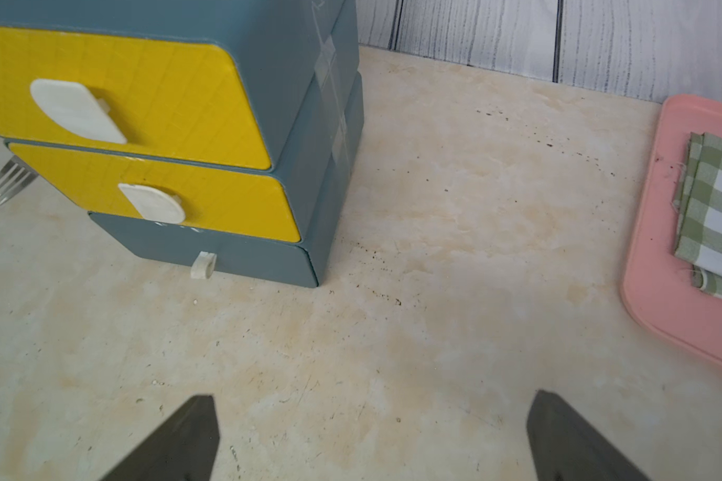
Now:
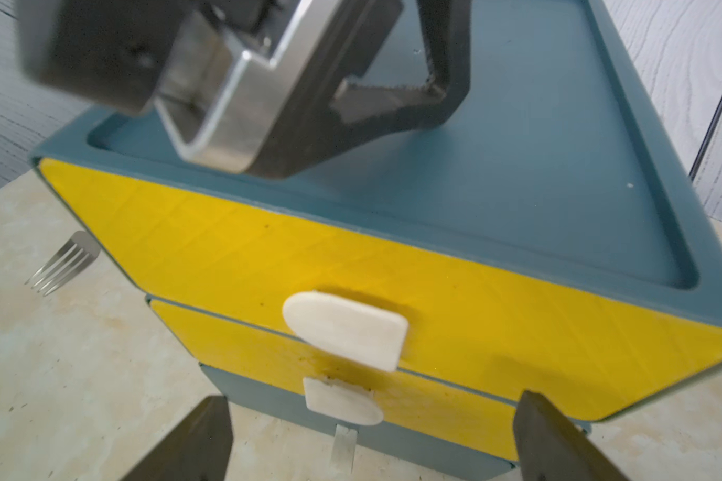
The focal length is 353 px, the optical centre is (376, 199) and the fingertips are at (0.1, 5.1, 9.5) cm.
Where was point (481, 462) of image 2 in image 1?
[289, 256]
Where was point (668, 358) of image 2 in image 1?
[220, 82]
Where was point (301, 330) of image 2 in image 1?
[61, 122]
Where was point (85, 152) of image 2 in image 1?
out of view
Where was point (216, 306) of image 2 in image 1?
[38, 133]
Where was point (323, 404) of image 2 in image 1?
[146, 209]
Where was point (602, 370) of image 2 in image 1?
[217, 108]
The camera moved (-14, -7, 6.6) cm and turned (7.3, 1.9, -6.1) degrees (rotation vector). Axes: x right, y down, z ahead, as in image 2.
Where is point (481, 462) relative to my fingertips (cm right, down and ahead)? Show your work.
In image 1: (289, 256)
Lens distortion: small
With the camera's turn undone = (289, 256) rotated by (-7.3, -1.9, 6.1) degrees = (266, 293)
Disparity in x = 266 − 481 = -215 px
Pixels from centre = 266 − 376 = -110 px
Depth = (focal length × move right − pixels from centre × move ahead) ÷ disparity = (353 × (-14) − (-110) × 6.6) ÷ (-215) = (-4942 − (-726)) ÷ (-215) = -4216 ÷ (-215) = 19.6 cm
Right of the camera ≈ 5.9 cm
Down from the camera ≈ 13.6 cm
Offset = (right, down, depth) − fingertips = (5.9, 13.6, 19.6) − (0.1, 5.1, 9.5) = (5.8, 8.5, 10.1) cm
Would closing now pinch that exact spot? no
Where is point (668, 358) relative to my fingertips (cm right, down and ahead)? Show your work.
In image 1: (220, 82)
Lens distortion: small
With the camera's turn undone = (220, 82) rotated by (-7.3, -1.9, 6.1) degrees = (223, 113)
Disparity in x = 223 − 668 = -445 px
Pixels from centre = 223 − 376 = -153 px
Depth = (focal length × move right − pixels from centre × move ahead) ÷ disparity = (353 × (-14) − (-153) × 6.6) ÷ (-445) = (-4942 − (-1009.8)) ÷ (-445) = -3932.2 ÷ (-445) = 8.8 cm
Right of the camera ≈ 7.3 cm
Down from the camera ≈ 3.7 cm
Offset = (right, down, depth) − fingertips = (7.3, 3.7, 8.8) − (0.1, 5.1, 9.5) = (7.2, -1.4, -0.7) cm
Would closing now pinch that exact spot? no
